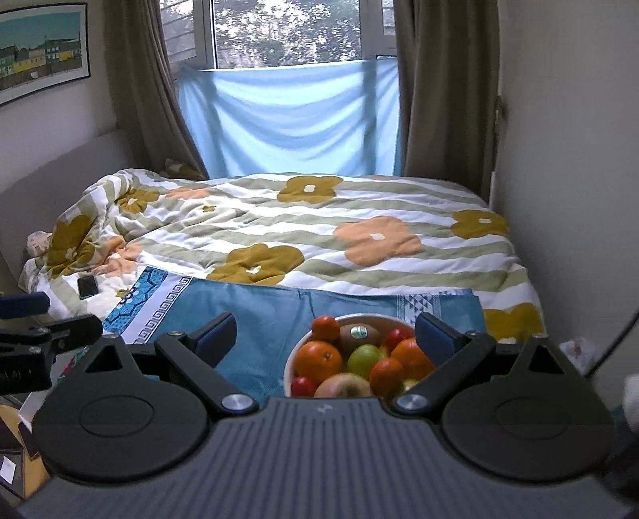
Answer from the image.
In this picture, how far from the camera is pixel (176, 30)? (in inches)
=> 51.1 in
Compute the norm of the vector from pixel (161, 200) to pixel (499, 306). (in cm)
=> 138.9 cm
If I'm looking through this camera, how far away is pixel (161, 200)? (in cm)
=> 124.1 cm
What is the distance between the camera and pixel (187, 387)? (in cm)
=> 6.5 cm
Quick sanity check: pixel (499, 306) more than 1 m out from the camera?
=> no
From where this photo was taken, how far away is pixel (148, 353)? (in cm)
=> 7.7 cm
